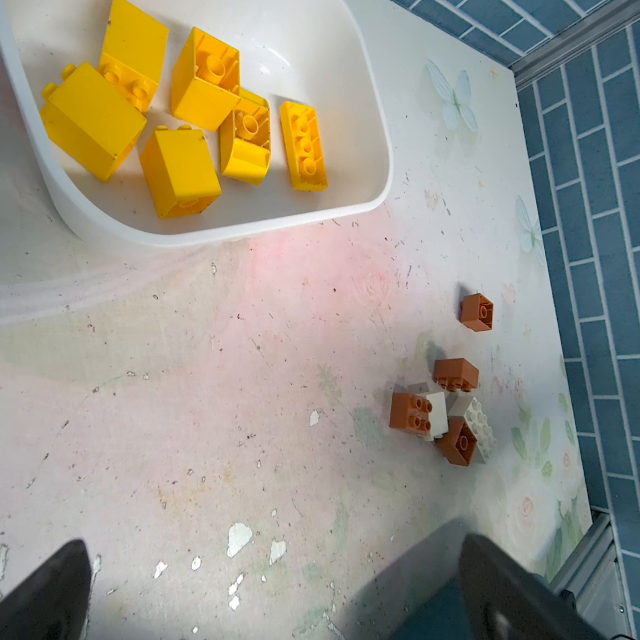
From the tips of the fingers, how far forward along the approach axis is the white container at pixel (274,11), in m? 0.290
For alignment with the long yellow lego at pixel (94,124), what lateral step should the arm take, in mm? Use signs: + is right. -93
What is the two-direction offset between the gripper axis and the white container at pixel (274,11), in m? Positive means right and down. 0.005, -0.162
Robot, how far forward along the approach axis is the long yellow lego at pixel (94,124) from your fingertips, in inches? 6.6
